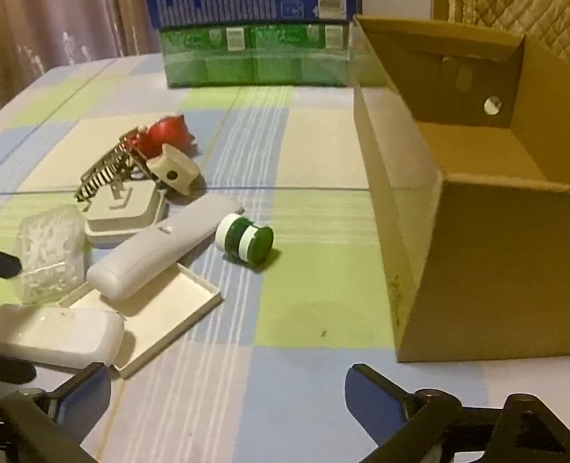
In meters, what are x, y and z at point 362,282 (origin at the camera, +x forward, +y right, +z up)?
(0.304, 0.056, -0.036)

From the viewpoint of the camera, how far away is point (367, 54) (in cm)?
33.7

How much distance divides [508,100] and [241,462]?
494 mm

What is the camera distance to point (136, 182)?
1.207ft

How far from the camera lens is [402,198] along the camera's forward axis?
0.24 meters

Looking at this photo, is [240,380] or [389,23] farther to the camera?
[389,23]

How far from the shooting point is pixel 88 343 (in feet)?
0.76

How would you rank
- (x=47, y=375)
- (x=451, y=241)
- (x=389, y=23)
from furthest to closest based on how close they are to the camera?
(x=389, y=23) > (x=47, y=375) > (x=451, y=241)

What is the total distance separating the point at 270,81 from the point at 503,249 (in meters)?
0.47

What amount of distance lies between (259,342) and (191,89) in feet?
1.49

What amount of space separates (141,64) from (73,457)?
771 millimetres

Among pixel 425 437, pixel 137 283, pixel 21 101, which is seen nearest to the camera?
pixel 425 437

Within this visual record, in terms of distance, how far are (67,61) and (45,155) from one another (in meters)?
1.38

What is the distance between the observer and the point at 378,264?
31.8 cm

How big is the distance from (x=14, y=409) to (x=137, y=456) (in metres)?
0.16

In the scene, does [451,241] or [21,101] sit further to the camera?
[21,101]

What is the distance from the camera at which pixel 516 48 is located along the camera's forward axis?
16.50 inches

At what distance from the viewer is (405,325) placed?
0.754ft

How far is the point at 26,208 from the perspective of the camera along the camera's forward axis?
391 mm

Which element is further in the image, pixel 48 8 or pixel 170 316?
pixel 48 8

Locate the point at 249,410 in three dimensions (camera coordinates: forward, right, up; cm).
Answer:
(22.7, -1.8, -10.1)

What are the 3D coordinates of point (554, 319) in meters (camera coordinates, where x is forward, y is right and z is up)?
(0.217, 0.164, -0.048)

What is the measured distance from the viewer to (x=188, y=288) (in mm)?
299
